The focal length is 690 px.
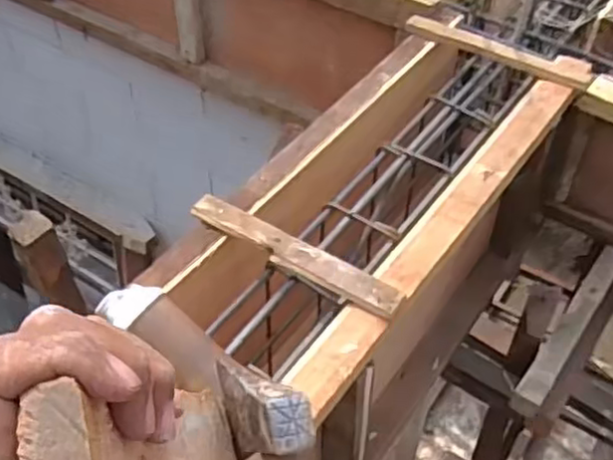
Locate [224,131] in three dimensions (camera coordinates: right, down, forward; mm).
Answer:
(-242, -284, 2075)

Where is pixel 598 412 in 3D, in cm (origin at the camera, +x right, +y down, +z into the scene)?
(102.5, 64.1, 238.2)

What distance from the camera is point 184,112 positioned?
2.13 meters

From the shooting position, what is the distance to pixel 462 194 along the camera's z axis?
40.80 inches

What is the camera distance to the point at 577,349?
128.2cm

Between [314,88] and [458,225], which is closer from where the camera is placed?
[458,225]

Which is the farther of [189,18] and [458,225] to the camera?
[189,18]

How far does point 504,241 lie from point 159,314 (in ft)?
2.73

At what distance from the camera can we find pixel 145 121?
2.30 meters

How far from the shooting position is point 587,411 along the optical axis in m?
2.39

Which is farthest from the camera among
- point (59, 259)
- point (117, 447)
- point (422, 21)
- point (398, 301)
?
point (422, 21)

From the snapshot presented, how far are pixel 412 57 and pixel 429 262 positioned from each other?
509 mm

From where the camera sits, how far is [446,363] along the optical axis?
1.27 meters

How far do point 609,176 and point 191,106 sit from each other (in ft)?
3.99

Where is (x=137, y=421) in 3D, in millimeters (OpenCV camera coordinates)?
(-53, 60, 211)

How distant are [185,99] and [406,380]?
3.948 feet

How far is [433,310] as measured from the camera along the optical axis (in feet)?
4.20

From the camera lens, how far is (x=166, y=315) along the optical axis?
2.697 feet

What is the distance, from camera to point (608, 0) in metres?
1.49

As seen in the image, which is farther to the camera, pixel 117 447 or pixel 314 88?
pixel 314 88

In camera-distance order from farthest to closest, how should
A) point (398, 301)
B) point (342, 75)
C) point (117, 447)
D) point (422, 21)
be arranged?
1. point (342, 75)
2. point (422, 21)
3. point (398, 301)
4. point (117, 447)

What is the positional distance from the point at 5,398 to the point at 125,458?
1.85 inches

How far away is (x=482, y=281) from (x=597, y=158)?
1.036 ft
